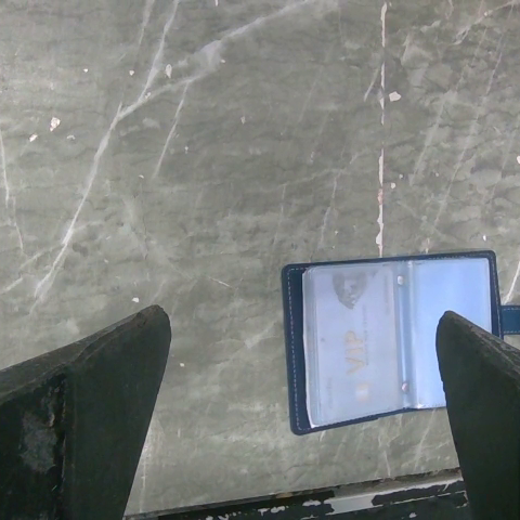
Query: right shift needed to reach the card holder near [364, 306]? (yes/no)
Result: yes
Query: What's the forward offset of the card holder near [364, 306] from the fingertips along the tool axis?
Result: 0.083 meters
